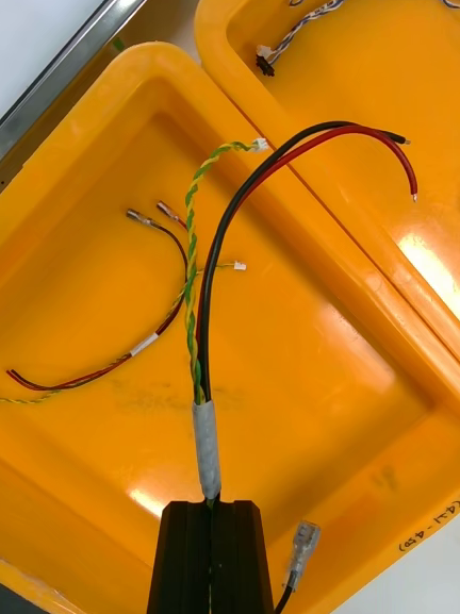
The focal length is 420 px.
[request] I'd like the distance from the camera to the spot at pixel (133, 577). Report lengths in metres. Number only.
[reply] 0.329
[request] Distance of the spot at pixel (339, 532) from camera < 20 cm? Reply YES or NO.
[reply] NO
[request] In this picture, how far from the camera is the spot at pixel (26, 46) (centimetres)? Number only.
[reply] 24.0
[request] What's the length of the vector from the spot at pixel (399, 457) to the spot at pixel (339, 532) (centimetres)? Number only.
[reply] 7.5
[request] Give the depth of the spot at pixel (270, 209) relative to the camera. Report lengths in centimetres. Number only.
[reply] 25.0
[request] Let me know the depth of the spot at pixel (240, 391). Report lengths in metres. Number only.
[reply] 0.315
